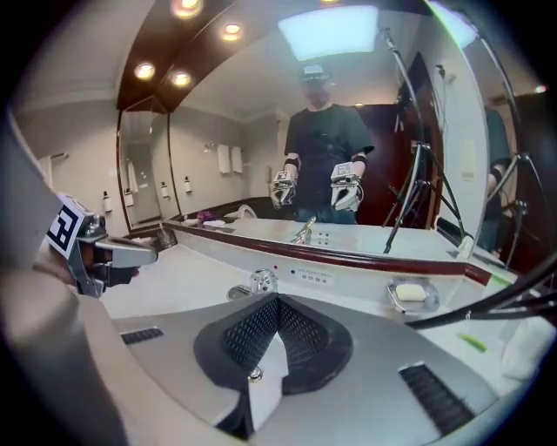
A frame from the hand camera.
the surface at (274, 169) depth (from camera) (m) = 1.80
distance camera to the surface at (308, 206) (m) = 0.84
the surface at (260, 174) range from camera (m) = 1.90
depth reading for the surface at (308, 181) (m) = 0.78
